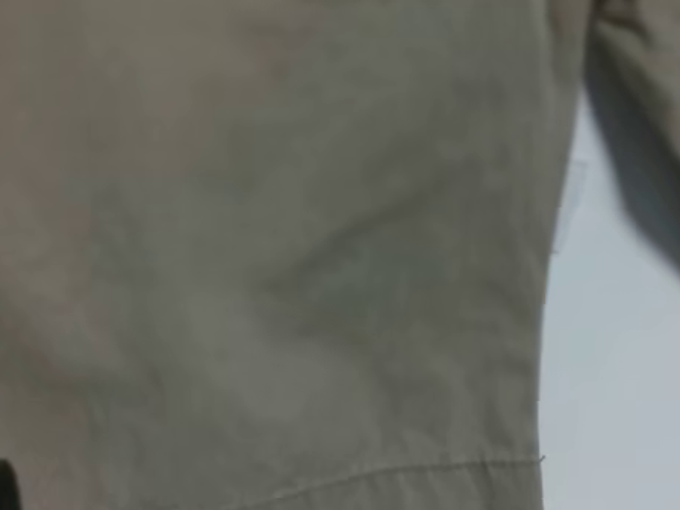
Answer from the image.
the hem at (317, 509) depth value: 10.4 inches.
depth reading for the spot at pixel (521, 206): 11.0 inches.
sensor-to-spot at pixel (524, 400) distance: 11.2 inches.
